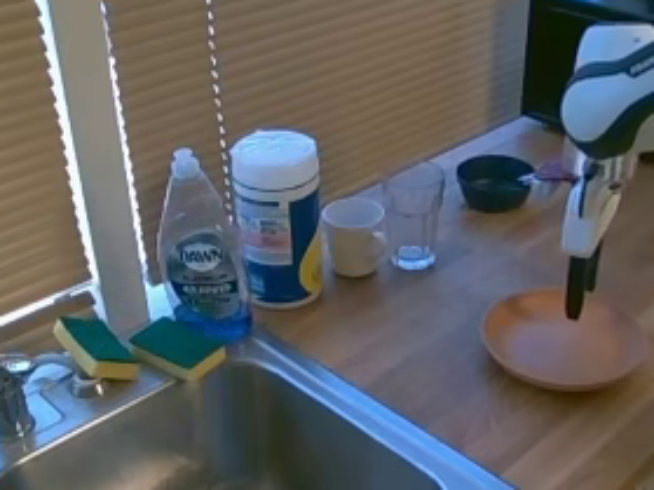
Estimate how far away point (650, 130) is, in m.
0.953
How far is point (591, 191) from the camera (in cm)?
105.5
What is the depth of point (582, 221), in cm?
105.3
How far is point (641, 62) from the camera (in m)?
0.902
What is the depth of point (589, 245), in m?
1.057
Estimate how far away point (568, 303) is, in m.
1.143
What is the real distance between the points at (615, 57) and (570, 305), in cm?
30.0
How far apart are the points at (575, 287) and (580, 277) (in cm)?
1.5
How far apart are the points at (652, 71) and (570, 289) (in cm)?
32.4
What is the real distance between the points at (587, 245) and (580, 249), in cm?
1.0
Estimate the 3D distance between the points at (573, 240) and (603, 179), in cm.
8.5
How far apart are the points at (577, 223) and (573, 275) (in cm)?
8.9
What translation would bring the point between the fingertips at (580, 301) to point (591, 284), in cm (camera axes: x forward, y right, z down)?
3.0, 2.2, -1.9
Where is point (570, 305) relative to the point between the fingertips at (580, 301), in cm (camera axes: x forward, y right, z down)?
-4.5, -2.2, 0.3
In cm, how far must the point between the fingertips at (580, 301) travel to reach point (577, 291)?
6.2
